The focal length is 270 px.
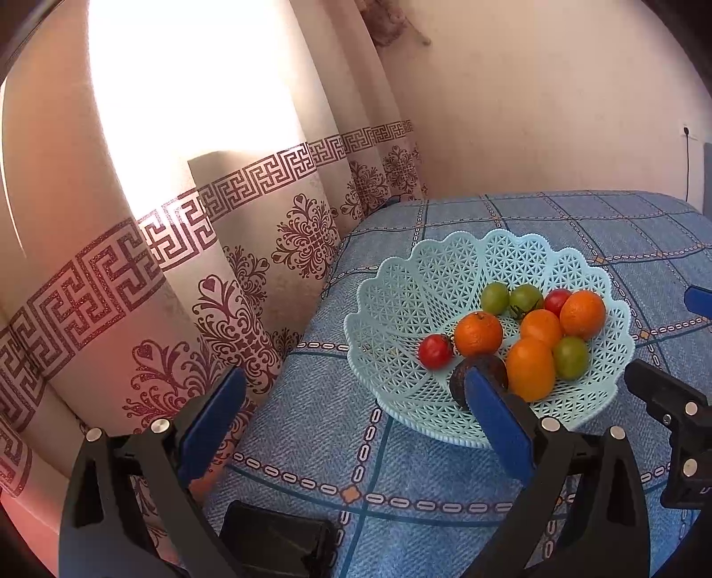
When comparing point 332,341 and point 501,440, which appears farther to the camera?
point 332,341

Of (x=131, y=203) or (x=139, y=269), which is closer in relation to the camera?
(x=139, y=269)

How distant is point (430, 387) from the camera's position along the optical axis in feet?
0.618

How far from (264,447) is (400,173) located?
751mm

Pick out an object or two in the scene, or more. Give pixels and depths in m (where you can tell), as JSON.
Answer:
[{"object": "pale blue lattice basket", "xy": [401, 311], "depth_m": 0.238}, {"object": "dark fruit", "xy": [458, 378]}, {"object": "red tomato", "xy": [435, 350], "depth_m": 0.192}, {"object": "blue checked tablecloth", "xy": [312, 423], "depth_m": 0.189}]

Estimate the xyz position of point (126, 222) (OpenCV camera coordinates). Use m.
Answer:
(-0.133, -0.041, 0.116)

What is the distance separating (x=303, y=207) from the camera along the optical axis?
0.378 m

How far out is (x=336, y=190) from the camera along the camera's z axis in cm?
49.0

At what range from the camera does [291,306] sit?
43.7 centimetres

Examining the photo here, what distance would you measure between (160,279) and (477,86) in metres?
1.173

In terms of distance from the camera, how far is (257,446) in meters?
0.178

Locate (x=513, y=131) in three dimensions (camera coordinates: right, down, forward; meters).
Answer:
(0.639, -0.636, 0.814)

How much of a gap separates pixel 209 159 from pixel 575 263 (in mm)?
423

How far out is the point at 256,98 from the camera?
0.308m

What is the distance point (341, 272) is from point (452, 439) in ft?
0.941

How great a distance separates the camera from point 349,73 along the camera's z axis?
0.469 meters

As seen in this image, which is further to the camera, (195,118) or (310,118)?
(310,118)

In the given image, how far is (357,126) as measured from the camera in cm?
53.2
